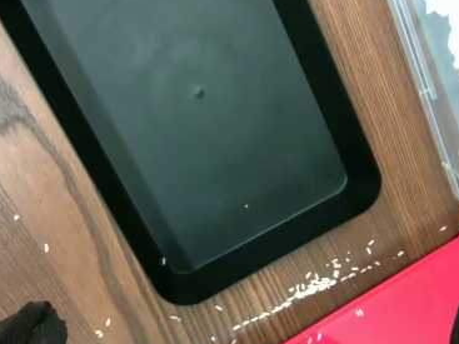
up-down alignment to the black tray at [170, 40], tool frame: Up 33 mm.
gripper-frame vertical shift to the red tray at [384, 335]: Down 221 mm.
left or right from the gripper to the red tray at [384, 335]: Right.
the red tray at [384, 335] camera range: 373 mm.
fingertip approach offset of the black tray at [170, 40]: 247 mm.
